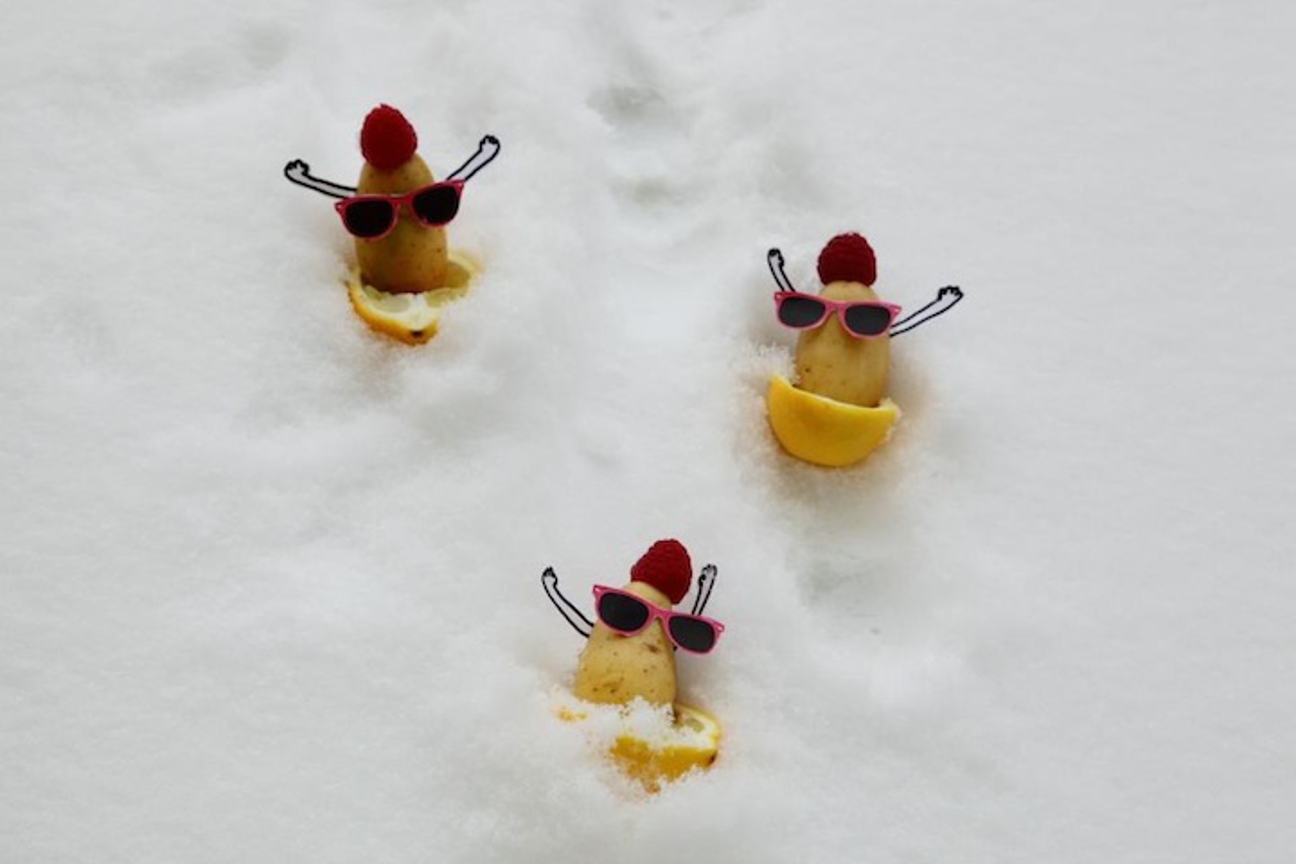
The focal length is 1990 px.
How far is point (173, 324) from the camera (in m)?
1.022
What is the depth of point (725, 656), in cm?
97.3
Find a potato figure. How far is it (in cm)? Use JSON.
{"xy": [646, 665], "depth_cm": 92.7}
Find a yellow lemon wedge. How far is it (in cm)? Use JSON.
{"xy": [651, 739], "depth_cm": 90.9}
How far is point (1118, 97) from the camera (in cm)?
121.0
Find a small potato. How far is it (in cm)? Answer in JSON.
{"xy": [405, 239], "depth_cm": 102.2}
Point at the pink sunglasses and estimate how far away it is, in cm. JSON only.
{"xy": [389, 207], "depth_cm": 100.6}
